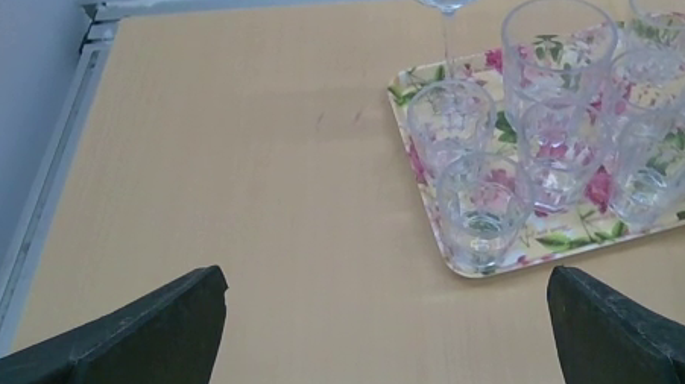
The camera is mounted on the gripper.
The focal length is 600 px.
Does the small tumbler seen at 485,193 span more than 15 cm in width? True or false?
false

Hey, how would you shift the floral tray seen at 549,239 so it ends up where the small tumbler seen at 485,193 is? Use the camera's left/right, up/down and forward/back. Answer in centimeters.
5 cm left, 3 cm up, 2 cm forward

